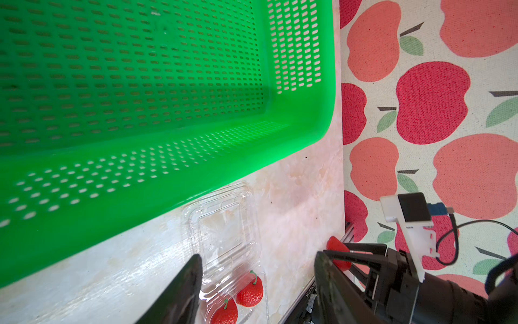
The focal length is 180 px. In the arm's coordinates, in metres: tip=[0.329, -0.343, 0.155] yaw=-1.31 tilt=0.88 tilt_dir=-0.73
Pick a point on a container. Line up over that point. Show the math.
Container: pixel (220, 216)
Where the gripper would land: (163, 207)
Offset right in the picture ≈ 0.072 m
Offset up in the picture ≈ -0.026 m
Picture right, in the arm's axes = (cos(yaw), sin(yaw)) = (cos(-1.31), sin(-1.31)) = (0.258, -0.966)
Picture up, in the arm's axes = (-sin(yaw), cos(yaw)) = (0.966, 0.258)
Move = offset right × picture right + offset up × picture up = 0.072 × (0.258, -0.966) + (-0.026) × (0.966, 0.258) = (-0.007, -0.076) m
Target = tip + move = (0.329, -0.343) + (-0.007, -0.076) = (0.322, -0.419) m
Length of the move = √((-0.007)² + (-0.076)²) = 0.076 m
Lined up before the move (within 0.02 m)? 0.076 ≥ 0.02, so no
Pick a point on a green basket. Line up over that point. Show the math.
Green basket: pixel (157, 97)
Where the gripper would land: (163, 207)
Offset right in the picture ≈ -0.006 m
Offset up in the picture ≈ 0.106 m
Picture right, in the arm's axes = (cos(yaw), sin(yaw)) = (cos(-1.31), sin(-1.31)) = (0.258, -0.966)
Picture up, in the arm's axes = (-sin(yaw), cos(yaw)) = (0.966, 0.258)
Move = offset right × picture right + offset up × picture up = -0.006 × (0.258, -0.966) + 0.106 × (0.966, 0.258) = (0.101, 0.033) m
Target = tip + move = (0.329, -0.343) + (0.101, 0.033) = (0.430, -0.310) m
Length of the move = √(0.101² + 0.033²) = 0.106 m
Lined up before the move (within 0.02 m)? 0.106 ≥ 0.02, so no
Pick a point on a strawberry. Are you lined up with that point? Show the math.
Strawberry: pixel (249, 297)
Where the gripper would land: (163, 207)
Offset right in the picture ≈ 0.097 m
Offset up in the picture ≈ -0.132 m
Picture right, in the arm's axes = (cos(yaw), sin(yaw)) = (cos(-1.31), sin(-1.31)) = (0.258, -0.966)
Picture up, in the arm's axes = (-sin(yaw), cos(yaw)) = (0.966, 0.258)
Move = offset right × picture right + offset up × picture up = 0.097 × (0.258, -0.966) + (-0.132) × (0.966, 0.258) = (-0.102, -0.128) m
Target = tip + move = (0.329, -0.343) + (-0.102, -0.128) = (0.227, -0.471) m
Length of the move = √((-0.102)² + (-0.128)²) = 0.164 m
Lined up (within 0.02 m)? 0.164 ≥ 0.02, so no
